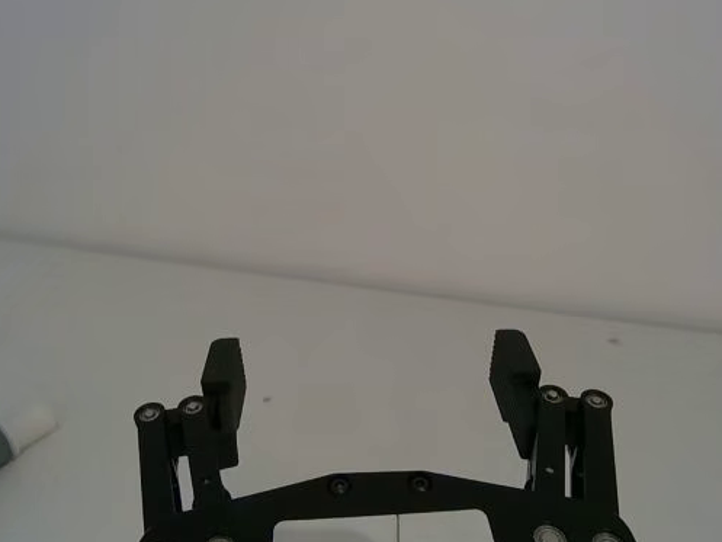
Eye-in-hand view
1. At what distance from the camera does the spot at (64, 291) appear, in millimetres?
~452 millimetres
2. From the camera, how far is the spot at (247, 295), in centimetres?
~46.3 centimetres
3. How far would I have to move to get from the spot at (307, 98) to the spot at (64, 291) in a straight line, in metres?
~0.247 metres
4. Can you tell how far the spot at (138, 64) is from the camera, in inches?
~17.4 inches
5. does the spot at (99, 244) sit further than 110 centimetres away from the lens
no
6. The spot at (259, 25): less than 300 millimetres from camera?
no
